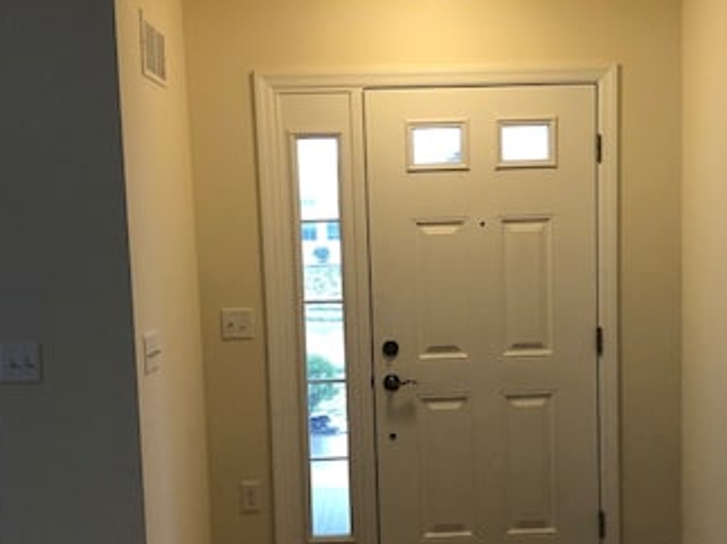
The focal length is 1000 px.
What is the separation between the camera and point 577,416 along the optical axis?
3890 millimetres

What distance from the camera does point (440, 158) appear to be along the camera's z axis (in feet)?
12.8

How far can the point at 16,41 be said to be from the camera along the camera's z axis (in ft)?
9.30

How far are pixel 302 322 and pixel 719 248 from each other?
1583 millimetres

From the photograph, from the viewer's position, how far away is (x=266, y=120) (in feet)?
12.7

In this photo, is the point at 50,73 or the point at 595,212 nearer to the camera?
the point at 50,73

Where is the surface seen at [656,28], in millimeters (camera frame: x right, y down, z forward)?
(1115, -922, 3842)

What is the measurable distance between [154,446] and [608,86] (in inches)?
84.7

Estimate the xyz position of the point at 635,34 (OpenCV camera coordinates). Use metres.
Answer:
(1.04, -0.90, 3.85)

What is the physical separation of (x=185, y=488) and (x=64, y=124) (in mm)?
1345

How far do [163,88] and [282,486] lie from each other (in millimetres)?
1547

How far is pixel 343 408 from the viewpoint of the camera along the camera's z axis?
3949mm

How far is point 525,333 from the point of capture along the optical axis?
3.90 m

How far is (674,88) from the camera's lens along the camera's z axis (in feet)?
12.6

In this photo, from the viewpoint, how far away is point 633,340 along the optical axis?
3.87m

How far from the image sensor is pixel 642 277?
12.7ft

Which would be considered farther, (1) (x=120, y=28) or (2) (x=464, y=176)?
(2) (x=464, y=176)

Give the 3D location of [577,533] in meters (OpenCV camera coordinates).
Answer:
(0.86, 1.05, 3.88)

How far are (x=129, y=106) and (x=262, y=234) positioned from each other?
1.02 metres

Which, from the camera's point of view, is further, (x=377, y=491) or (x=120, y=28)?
(x=377, y=491)

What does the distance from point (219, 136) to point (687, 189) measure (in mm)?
1787
